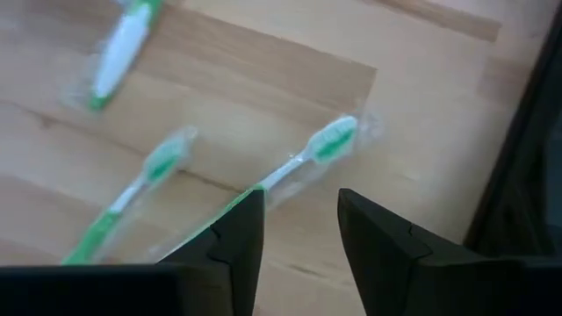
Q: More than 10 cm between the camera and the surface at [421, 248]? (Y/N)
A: N
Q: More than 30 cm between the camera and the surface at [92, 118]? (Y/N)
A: N
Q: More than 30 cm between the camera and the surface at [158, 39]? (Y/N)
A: N
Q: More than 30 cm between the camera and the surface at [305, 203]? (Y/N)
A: N
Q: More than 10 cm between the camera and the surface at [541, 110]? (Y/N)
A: Y
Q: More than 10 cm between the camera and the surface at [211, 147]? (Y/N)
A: Y
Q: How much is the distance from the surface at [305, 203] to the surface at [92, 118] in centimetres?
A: 14.5 cm
